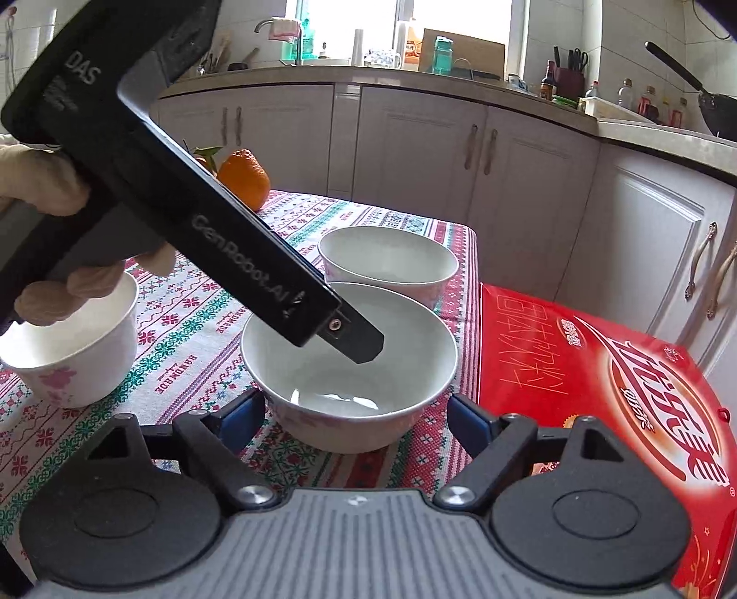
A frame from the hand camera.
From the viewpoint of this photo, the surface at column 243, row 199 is 0.440 m away.
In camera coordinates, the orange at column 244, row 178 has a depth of 0.427 m.
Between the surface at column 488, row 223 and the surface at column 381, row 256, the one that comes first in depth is the surface at column 381, row 256.
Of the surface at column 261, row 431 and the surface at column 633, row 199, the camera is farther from the surface at column 633, row 199.
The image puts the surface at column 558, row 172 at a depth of 0.848 m.
